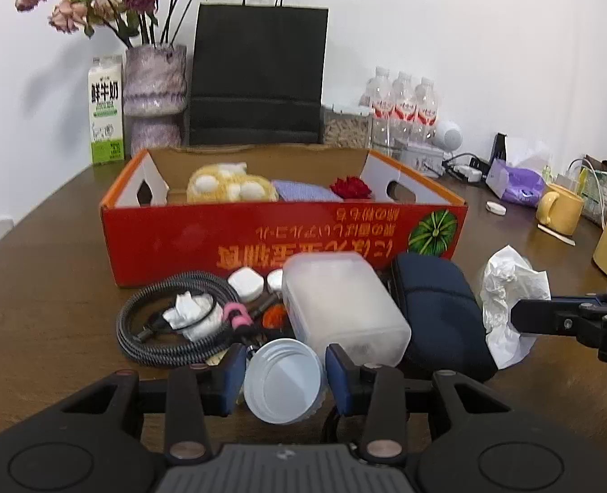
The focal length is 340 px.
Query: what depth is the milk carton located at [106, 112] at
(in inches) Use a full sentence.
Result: The milk carton located at [106, 112] appears at a camera distance of 22.2 inches.
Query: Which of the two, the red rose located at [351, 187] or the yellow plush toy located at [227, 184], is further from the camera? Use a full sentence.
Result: Depth comparison of the red rose located at [351, 187] and the yellow plush toy located at [227, 184]: the farther is the red rose.
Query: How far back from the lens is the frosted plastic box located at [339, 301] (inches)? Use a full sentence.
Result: The depth at the frosted plastic box located at [339, 301] is 7.9 inches.
